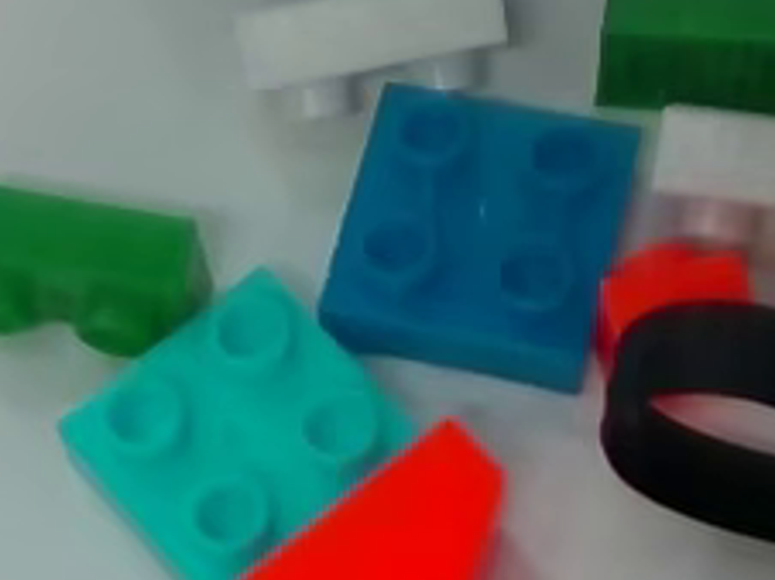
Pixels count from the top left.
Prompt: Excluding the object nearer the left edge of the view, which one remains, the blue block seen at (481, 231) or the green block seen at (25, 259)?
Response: the blue block

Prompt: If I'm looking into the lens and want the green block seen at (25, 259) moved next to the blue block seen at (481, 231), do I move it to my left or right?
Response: left

